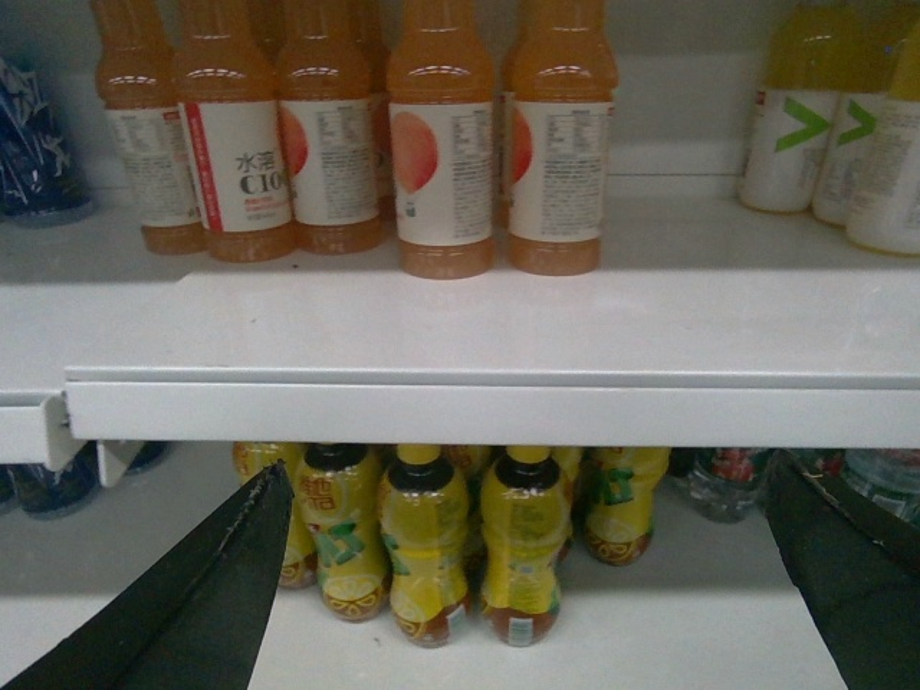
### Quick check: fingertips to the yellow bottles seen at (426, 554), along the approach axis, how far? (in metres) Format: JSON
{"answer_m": 0.209}

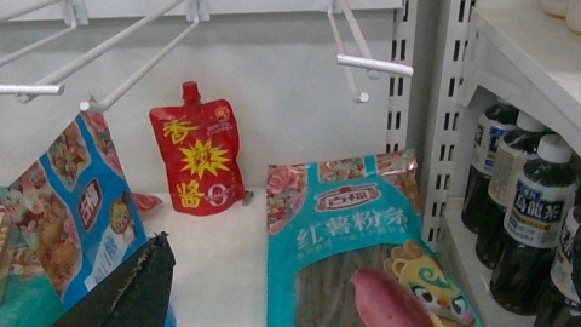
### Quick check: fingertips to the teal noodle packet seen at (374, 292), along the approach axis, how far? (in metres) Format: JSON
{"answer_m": 0.238}

